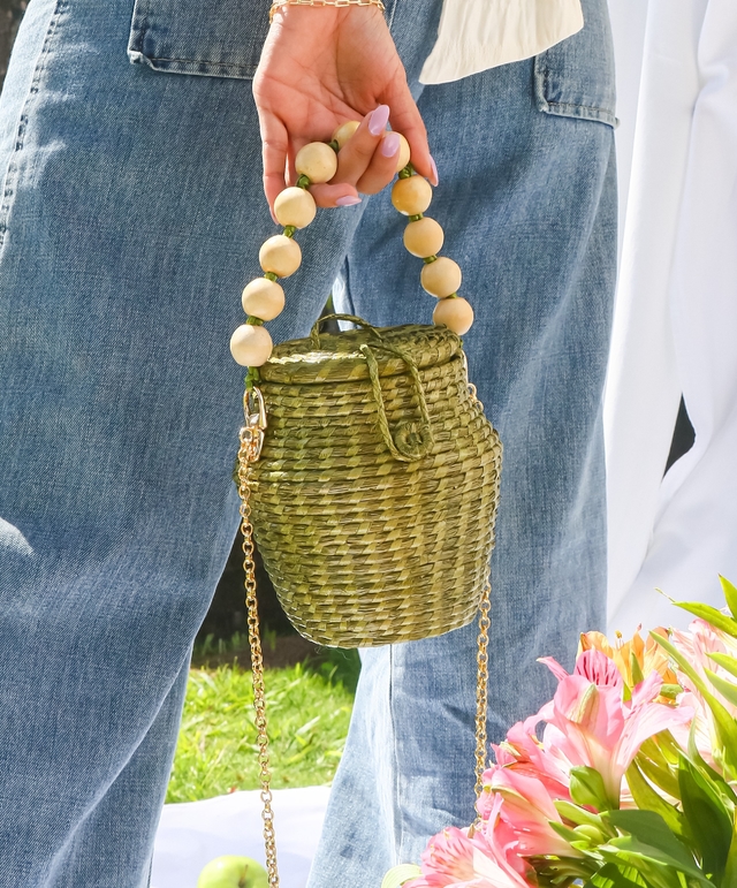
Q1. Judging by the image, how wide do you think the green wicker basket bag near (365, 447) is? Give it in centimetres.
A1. 14.4 centimetres

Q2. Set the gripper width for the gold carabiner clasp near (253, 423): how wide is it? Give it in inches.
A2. 0.5 inches

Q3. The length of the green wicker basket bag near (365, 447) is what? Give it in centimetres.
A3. 27.8 centimetres

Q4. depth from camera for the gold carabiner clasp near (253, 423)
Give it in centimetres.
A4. 81.3 centimetres

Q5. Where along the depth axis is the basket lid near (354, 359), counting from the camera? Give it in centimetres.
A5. 80.4 centimetres

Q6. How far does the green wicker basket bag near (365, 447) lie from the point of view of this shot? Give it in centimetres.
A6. 79.9 centimetres

